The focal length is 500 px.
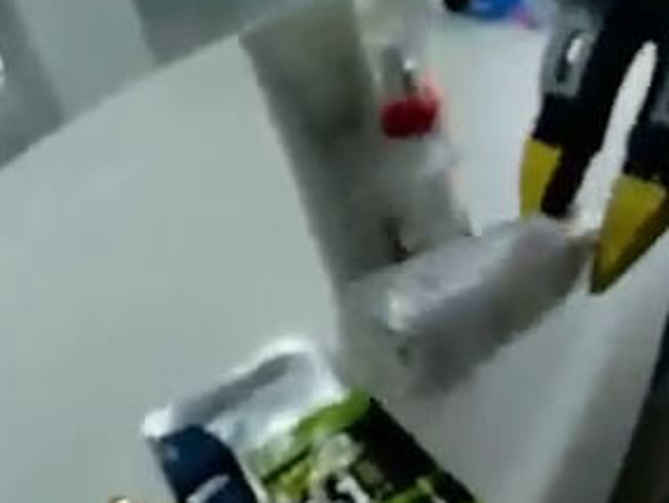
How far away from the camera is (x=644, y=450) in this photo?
0.189 m

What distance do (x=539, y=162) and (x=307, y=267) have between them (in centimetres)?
19.7

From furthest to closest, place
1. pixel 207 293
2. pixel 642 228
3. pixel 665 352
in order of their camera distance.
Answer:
pixel 207 293, pixel 665 352, pixel 642 228

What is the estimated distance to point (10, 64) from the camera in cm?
223.6

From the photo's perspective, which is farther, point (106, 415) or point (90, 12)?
point (90, 12)

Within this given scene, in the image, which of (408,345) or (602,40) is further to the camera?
(602,40)

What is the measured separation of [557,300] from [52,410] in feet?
1.045

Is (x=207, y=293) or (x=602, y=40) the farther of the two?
(x=207, y=293)

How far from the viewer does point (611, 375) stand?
0.225 m

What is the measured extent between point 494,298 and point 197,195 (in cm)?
41.7

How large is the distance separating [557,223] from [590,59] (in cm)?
8.1

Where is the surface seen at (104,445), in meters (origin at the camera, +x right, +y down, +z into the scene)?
(-0.139, 0.114, 0.260)

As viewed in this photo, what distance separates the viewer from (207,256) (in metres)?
0.395

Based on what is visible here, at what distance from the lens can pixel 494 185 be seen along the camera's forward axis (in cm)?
38.6

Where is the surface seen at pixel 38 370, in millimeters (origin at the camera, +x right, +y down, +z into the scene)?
(-232, 87, 332)

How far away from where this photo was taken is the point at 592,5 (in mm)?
178

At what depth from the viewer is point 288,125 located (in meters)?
0.168

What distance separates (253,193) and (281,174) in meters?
0.035

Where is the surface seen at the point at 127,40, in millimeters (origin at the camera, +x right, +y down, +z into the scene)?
(-1156, -1256, 2519)

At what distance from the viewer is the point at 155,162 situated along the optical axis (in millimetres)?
603

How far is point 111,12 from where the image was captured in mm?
2376

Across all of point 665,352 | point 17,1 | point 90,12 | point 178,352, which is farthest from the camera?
point 90,12

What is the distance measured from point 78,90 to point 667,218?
2800mm
